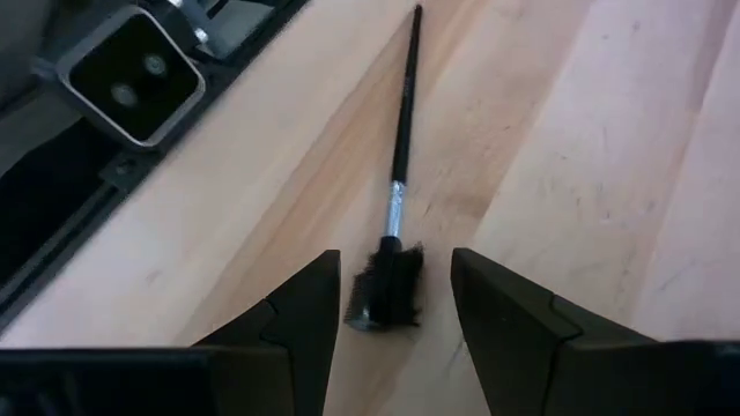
the depth at the point at (416, 79)?
[A] 0.34m [B] 0.71m [C] 0.16m

C

Between the point at (507, 319) and the point at (598, 57), which is further from where the shot was taken?
[A] the point at (507, 319) [B] the point at (598, 57)

B

the camera and the point at (123, 114) less than 0.09m apart?
[A] Yes [B] No

B

Which one's nearer, the point at (541, 306) or the point at (339, 131)?
[A] the point at (541, 306) [B] the point at (339, 131)

A

Give the depth of the point at (176, 168) relative to the camera.
[A] 0.08m [B] 0.17m [C] 0.35m

B

How much is the distance from the point at (339, 131) to the point at (123, 114)?
[A] 0.03m [B] 0.09m [C] 0.05m [D] 0.01m

B

